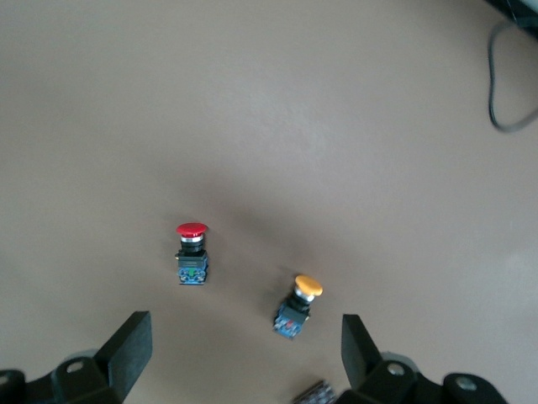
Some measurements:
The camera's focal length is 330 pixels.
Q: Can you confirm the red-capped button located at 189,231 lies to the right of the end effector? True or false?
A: False.
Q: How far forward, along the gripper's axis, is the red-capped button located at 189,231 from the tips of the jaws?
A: Roughly 252 millimetres.
